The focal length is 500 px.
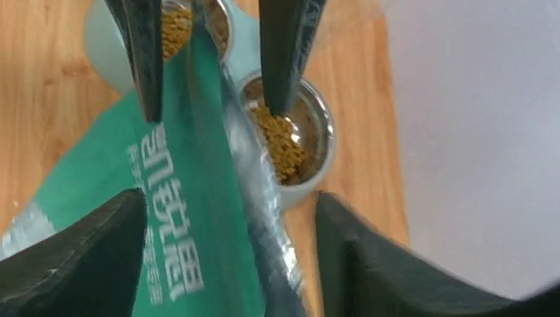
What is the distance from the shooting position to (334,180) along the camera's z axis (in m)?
0.618

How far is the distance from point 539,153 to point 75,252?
1.738 ft

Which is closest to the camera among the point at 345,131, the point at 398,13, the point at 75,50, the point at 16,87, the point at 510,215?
the point at 16,87

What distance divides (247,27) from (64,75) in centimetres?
19.1

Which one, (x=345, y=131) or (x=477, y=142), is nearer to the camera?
(x=477, y=142)

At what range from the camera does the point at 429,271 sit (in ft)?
0.293

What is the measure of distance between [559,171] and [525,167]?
1.40 inches

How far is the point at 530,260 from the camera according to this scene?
1.736 ft

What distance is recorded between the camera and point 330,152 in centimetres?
55.4

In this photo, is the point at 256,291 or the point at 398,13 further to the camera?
the point at 398,13

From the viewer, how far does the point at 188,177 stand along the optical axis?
0.561ft

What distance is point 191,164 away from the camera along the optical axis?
0.169 meters

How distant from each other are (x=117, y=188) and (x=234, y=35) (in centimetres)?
34.7

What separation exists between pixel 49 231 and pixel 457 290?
183 millimetres

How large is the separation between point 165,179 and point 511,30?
505mm

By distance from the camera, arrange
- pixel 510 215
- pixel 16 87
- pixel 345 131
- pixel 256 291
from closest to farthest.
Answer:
pixel 256 291 → pixel 16 87 → pixel 510 215 → pixel 345 131

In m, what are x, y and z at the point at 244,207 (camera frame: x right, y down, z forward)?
(-0.010, 0.013, 0.139)

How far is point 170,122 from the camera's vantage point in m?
0.177

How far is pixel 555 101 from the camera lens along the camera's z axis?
51.8cm

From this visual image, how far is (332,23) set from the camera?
67.1cm

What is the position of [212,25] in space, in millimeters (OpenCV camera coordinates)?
(-71, -138, 511)

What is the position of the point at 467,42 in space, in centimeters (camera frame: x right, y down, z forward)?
(22.1, -13.8, 61.1)

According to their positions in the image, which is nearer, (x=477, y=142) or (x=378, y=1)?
(x=477, y=142)
